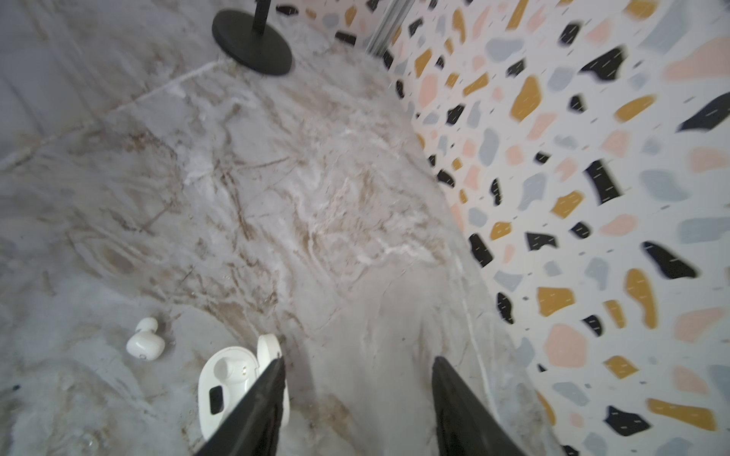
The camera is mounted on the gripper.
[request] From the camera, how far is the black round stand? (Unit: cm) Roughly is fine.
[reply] 37 centimetres
